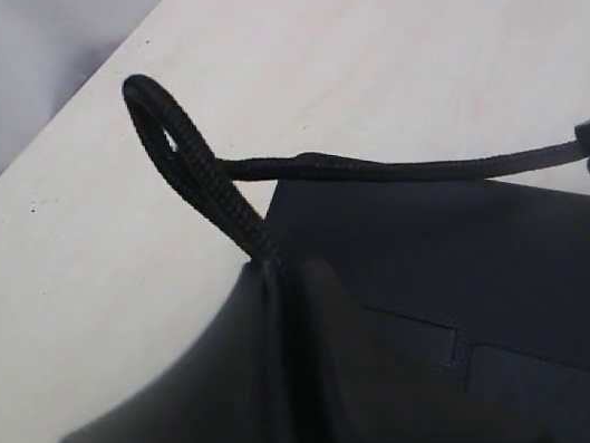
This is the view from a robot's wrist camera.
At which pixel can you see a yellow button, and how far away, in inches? not found
